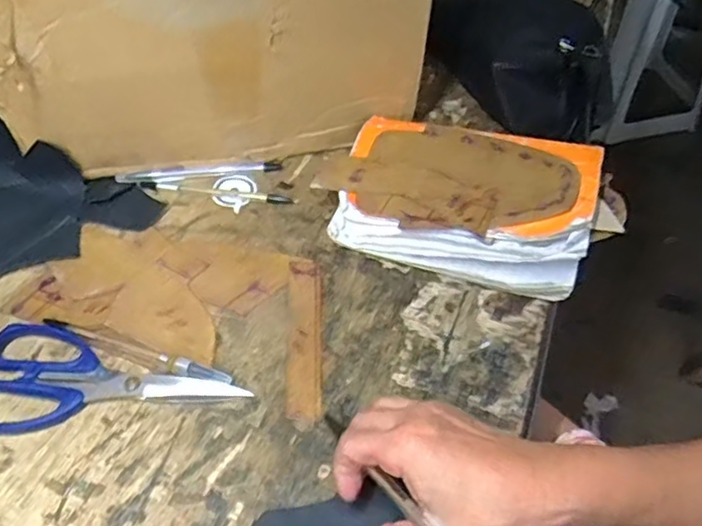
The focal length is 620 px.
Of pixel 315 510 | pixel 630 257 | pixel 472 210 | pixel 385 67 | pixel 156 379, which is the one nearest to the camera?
pixel 315 510

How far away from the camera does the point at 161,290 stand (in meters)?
0.479

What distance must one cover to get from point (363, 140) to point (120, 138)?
203 millimetres

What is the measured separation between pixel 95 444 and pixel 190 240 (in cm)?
18.0

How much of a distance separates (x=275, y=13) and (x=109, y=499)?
0.347 meters

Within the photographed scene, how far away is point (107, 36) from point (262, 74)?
0.114 meters

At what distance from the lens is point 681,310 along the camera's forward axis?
4.527ft

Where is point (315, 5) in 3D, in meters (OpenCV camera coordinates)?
(-0.026, -0.190, 0.456)

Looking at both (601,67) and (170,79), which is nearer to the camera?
(170,79)

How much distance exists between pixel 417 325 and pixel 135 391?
8.05 inches

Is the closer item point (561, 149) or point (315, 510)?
point (315, 510)

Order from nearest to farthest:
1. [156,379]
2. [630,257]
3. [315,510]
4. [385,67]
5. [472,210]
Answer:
[315,510] → [156,379] → [472,210] → [385,67] → [630,257]

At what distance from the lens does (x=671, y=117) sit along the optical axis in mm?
1694

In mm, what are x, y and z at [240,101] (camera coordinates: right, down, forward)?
(-90, -131, 505)

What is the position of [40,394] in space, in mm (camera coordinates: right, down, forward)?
(-211, 89, 420)

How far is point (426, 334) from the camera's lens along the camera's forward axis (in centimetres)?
45.8

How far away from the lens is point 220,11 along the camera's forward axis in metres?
0.436

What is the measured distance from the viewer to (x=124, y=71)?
0.459m

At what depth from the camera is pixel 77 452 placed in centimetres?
39.9

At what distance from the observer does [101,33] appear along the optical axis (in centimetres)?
43.5

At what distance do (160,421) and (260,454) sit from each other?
73mm

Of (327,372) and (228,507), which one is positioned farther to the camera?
(327,372)

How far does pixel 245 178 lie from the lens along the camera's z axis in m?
0.560
